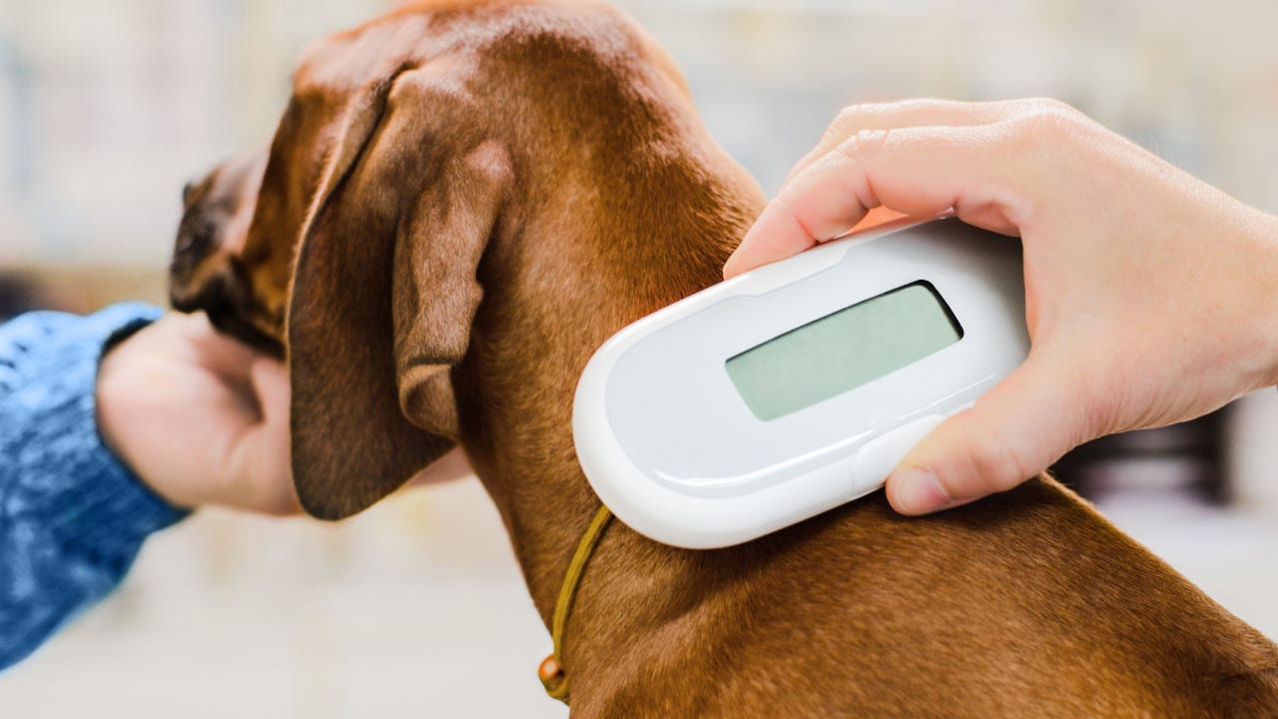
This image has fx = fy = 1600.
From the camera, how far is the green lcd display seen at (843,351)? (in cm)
43.9

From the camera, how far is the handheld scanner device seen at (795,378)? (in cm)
43.6

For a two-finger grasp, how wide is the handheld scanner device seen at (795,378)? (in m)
0.067

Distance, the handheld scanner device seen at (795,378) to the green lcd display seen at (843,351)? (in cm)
1.6

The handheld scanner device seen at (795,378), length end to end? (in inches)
5.2

